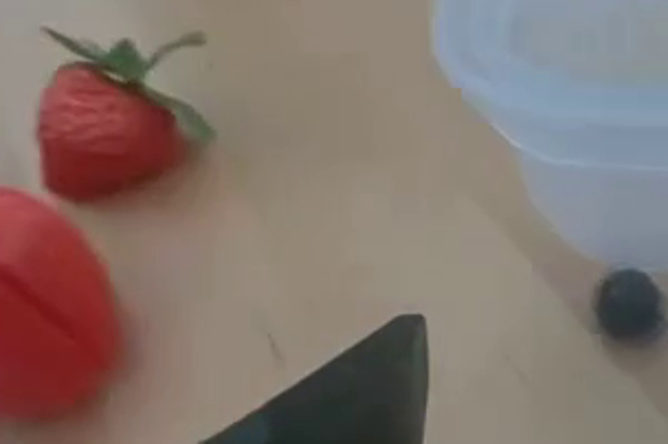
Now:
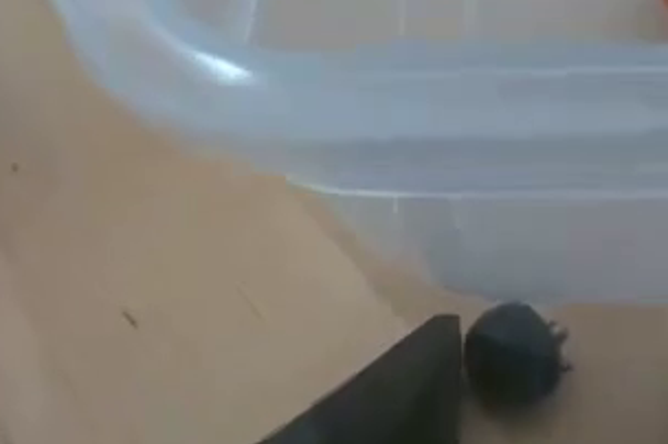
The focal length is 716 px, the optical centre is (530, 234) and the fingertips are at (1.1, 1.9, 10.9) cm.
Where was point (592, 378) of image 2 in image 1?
out of view
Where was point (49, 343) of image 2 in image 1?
[295, 279]
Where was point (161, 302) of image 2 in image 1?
[373, 256]
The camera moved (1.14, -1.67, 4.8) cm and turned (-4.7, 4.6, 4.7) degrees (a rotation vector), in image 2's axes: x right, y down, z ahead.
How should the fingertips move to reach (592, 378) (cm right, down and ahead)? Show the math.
Match in image 1: out of view, so can't triangulate
Estimated depth: about 10.8 cm
Right of the camera = (x - centre x) * depth / focal length = (592 - 530) * 10.8 / 716 = 0.9 cm
Down from the camera = (y - centre y) * depth / focal length = (378 - 234) * 10.8 / 716 = 2.2 cm
Offset = (right, down, depth) - fingertips = (0.9, 2.2, 10.8) - (1.1, 1.9, 10.9) = (-0.2, 0.3, -0.1) cm
If I closed now, would that point be between the fingertips? yes
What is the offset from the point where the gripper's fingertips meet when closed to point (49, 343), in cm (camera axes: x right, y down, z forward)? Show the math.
Match in image 1: (295, 279)
Lens distortion: small
With the camera's turn undone = (295, 279) rotated by (4.7, -4.6, -4.7) degrees = (233, 243)
Parallax in x = 233 - 49 = 184 px
Pixels from centre = 233 - 530 = -297 px
Depth = (focal length * move right - pixels from centre * move ahead) / parallax = (716 * 1.14 - (-297) * 4.8) / 184 = (816.24 - (-1425.6)) / 184 = 2241.84 / 184 = 12.2 cm
Right of the camera = (x - centre x) * depth / focal length = (49 - 530) * 12.2 / 716 = -8.2 cm
Down from the camera = (y - centre y) * depth / focal length = (343 - 234) * 12.2 / 716 = 1.9 cm
Offset = (right, down, depth) - fingertips = (-8.2, 1.9, 12.2) - (1.1, 1.9, 10.9) = (-9.3, 0.0, 1.3) cm
If I closed now, would that point be between the fingertips? no
